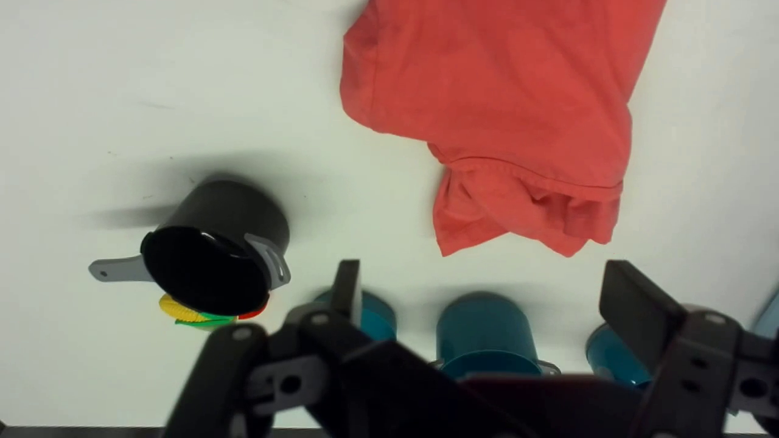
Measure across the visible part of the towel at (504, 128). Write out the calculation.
True size ~ 18.6 cm
Opposite edges: (370, 128), (630, 128)
Size in pixels = 630 - 370 = 260 px
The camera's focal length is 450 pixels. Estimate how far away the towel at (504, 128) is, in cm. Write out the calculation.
Depth = focal length * true size / size in pixels = 450 * 18.6 / 260 = 32.2 cm
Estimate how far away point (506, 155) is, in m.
0.36
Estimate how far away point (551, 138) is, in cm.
33.4
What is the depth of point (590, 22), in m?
0.28
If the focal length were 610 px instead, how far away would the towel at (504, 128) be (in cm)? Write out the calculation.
Depth = focal length * true size / size in pixels = 610 * 18.6 / 260 = 43.6 cm
